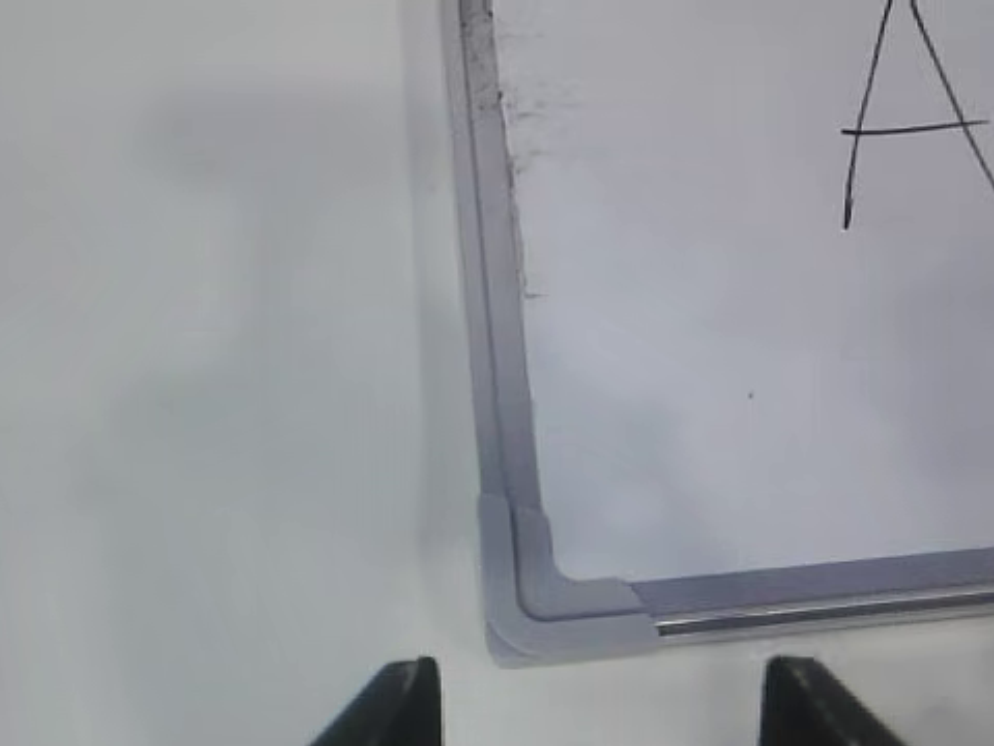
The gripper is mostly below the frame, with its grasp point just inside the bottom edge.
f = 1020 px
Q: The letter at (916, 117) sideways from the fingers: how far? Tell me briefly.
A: For the letter at (916, 117): 107 mm right.
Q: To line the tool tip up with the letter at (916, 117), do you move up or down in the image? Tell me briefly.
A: Needs to go up.
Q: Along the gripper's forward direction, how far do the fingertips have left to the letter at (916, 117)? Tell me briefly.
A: 260 mm.
